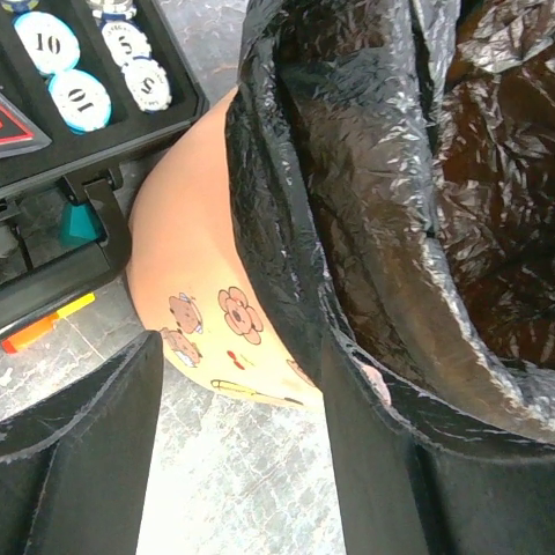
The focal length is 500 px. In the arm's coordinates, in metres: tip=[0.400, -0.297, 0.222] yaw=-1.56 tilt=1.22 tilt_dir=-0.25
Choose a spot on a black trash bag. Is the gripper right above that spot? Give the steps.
Black trash bag: pixel (413, 213)
Going straight down, the gripper lands at: (53, 378)
Error right in the image: about 0.034 m
Error up in the image: about 0.035 m
Image right, in the arm's axes = (cos(yaw), sin(yaw)) = (cos(-1.56), sin(-1.56)) = (0.011, -1.000)
Image up, in the arm's axes = (-sin(yaw), cos(yaw)) = (1.000, 0.011)
Move = error right * image right + error up * image up = 0.034 * (0.011, -1.000) + 0.035 * (1.000, 0.011) = (0.035, -0.034) m
Target = tip + move = (0.400, -0.297) + (0.035, -0.034) = (0.435, -0.331) m
Length of the move = sqrt(0.035^2 + (-0.034)^2) = 0.049 m
Lined up (within 0.02 m)? 0.049 >= 0.02, so no
